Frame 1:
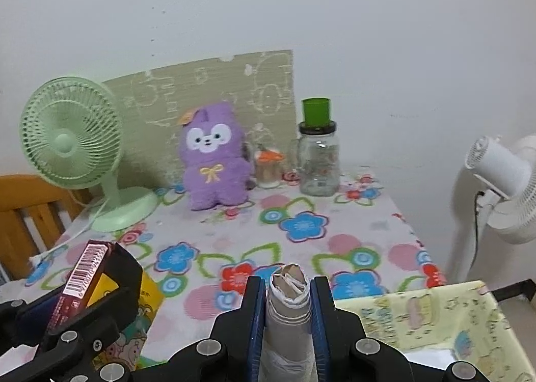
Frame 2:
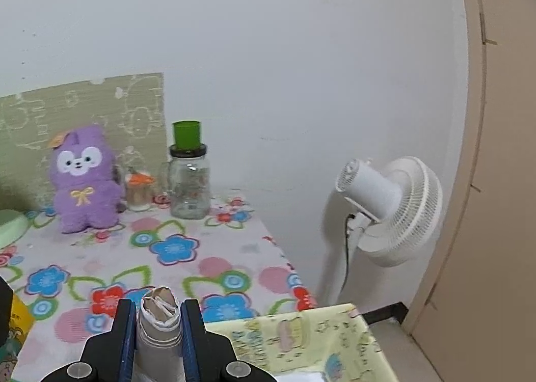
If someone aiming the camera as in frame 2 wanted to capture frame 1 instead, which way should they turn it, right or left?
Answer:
left
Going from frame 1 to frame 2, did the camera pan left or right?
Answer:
right
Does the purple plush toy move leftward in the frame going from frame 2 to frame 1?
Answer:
no
